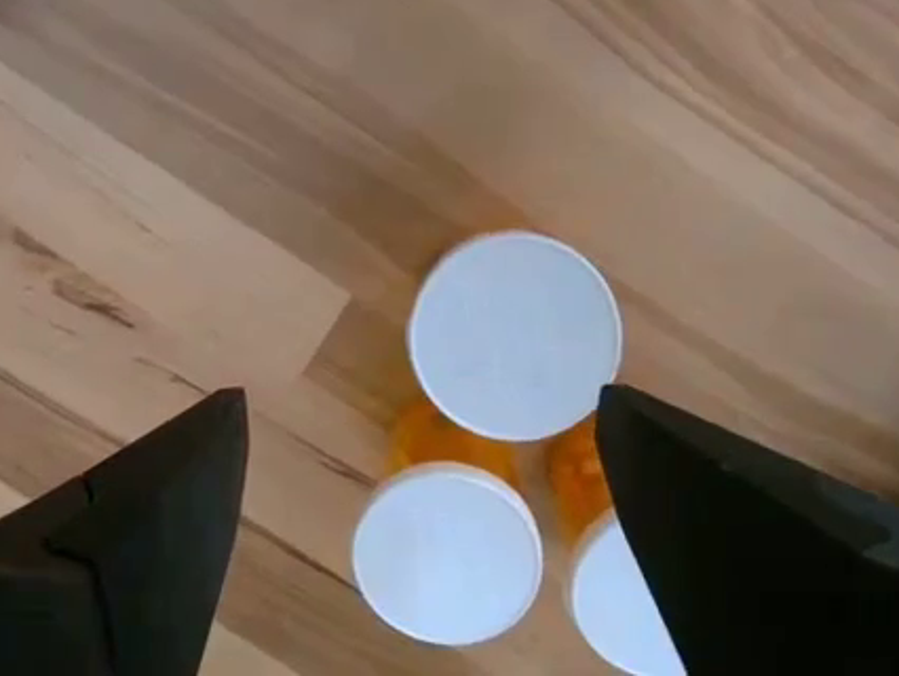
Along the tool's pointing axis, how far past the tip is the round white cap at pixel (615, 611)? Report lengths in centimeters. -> About 2.7 centimeters along the axis.
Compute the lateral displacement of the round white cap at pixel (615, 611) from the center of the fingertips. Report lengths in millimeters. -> That's 46 millimeters to the right.
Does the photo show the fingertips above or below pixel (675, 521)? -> The fingertips appear above pixel (675, 521) in the photo.
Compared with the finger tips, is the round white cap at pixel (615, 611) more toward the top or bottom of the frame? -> The round white cap at pixel (615, 611) is closer to the bottom edge than the finger tips.
